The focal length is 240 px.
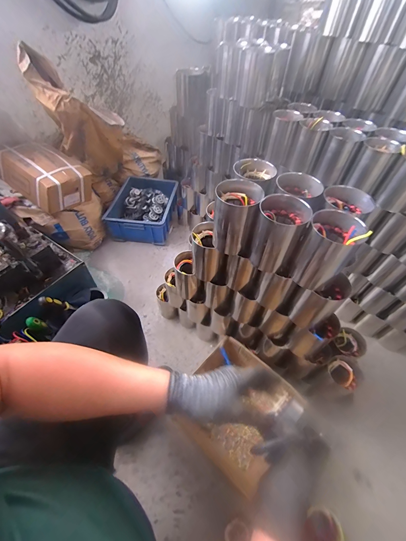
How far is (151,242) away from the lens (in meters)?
1.227

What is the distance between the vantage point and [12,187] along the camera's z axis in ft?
3.360

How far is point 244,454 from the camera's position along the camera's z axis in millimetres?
707

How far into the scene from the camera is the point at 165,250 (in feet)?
4.012

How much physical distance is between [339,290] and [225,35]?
1034 millimetres

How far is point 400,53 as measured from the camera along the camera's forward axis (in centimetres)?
68.0

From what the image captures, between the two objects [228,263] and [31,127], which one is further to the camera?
[31,127]

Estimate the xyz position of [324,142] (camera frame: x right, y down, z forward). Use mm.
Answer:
(341, -360, 677)

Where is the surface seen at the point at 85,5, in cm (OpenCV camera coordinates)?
(-49.5, -112.1, 102.0)

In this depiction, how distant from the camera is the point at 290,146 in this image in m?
0.745

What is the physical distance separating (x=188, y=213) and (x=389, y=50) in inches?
34.84

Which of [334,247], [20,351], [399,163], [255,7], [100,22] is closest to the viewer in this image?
[20,351]

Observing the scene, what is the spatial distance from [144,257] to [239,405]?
0.946 meters

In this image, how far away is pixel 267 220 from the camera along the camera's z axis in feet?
1.457

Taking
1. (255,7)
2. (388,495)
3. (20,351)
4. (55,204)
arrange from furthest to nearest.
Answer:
1. (255,7)
2. (55,204)
3. (388,495)
4. (20,351)

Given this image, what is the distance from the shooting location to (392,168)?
60.7 centimetres

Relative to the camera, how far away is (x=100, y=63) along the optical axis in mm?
1249

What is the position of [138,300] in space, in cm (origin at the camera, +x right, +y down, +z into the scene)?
(-27.1, 12.8, 101.9)

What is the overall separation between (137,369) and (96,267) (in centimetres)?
91.5

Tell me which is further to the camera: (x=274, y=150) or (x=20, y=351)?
(x=274, y=150)

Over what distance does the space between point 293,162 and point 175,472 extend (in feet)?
3.206

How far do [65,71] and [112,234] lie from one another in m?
0.821

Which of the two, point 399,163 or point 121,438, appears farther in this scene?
point 121,438
